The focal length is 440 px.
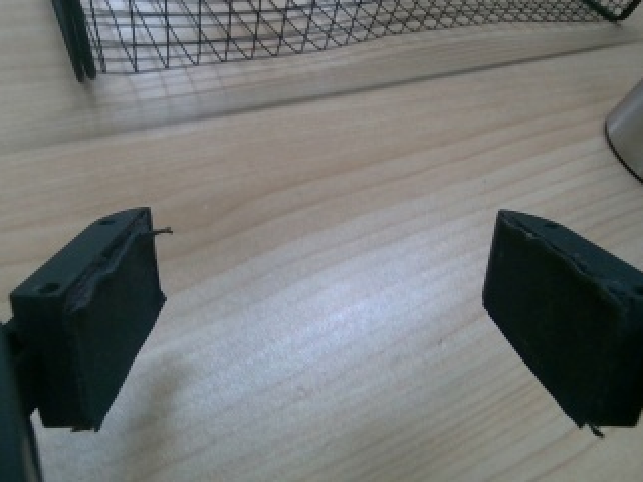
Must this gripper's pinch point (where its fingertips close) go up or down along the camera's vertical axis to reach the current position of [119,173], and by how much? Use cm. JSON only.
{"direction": "up", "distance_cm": 2.7}

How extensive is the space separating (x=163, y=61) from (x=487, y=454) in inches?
7.87

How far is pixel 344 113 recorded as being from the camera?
20.1cm

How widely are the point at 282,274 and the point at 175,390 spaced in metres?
0.049

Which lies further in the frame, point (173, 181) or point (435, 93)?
point (435, 93)

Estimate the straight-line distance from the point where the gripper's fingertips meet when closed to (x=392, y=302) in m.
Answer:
0.046

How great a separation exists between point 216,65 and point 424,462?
183 mm

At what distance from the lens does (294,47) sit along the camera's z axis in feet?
0.733

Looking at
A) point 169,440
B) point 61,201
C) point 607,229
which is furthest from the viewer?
point 607,229

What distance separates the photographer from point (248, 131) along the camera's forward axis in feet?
0.595

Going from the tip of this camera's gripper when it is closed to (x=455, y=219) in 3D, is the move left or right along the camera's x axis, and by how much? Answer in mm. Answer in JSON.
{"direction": "right", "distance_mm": 50}

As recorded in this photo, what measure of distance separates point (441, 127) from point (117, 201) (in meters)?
0.147

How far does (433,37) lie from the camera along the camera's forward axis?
0.846 feet

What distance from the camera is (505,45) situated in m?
0.270

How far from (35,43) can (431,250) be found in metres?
0.193

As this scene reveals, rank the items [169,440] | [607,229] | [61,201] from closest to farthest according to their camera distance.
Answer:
[169,440], [61,201], [607,229]

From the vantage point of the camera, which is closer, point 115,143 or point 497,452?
point 497,452

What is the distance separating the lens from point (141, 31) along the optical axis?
0.206m

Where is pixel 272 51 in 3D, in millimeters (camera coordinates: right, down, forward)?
(-25, -95, 217)

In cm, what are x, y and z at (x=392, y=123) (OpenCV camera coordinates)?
(3.3, -5.4, 20.4)

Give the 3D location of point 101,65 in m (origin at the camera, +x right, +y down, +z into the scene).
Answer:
(-0.096, -0.077, 0.184)

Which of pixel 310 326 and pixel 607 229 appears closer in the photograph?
pixel 310 326

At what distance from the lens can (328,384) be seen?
0.128 m

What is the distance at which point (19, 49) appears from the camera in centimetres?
18.2

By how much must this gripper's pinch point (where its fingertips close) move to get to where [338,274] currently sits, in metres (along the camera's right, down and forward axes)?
(0.003, 0.009, 0.038)

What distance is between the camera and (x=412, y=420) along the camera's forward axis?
0.127 metres

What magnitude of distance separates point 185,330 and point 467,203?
122mm
